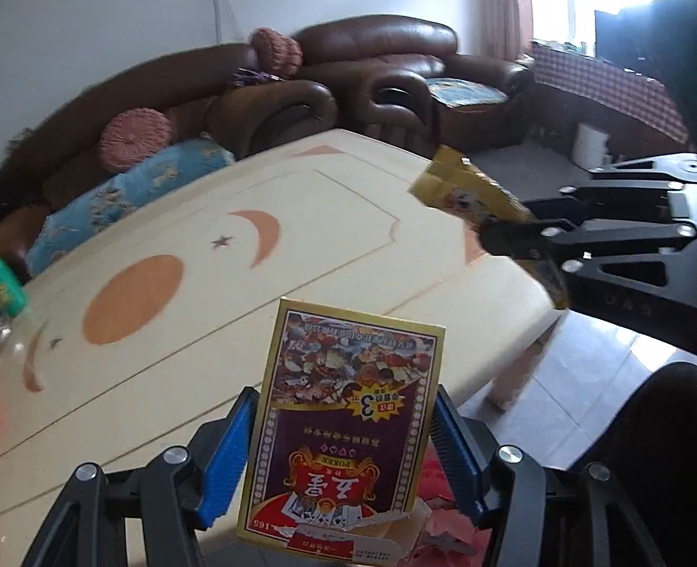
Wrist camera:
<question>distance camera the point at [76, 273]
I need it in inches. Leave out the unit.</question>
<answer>21.0</answer>
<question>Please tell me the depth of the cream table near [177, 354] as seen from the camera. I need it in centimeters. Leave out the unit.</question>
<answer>34.3</answer>
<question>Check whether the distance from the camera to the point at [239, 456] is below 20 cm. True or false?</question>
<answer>True.</answer>
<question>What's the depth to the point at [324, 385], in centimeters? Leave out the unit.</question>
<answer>10.2</answer>
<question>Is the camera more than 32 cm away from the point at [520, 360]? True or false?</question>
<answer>True.</answer>
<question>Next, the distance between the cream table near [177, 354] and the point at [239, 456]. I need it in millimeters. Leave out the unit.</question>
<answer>309</answer>
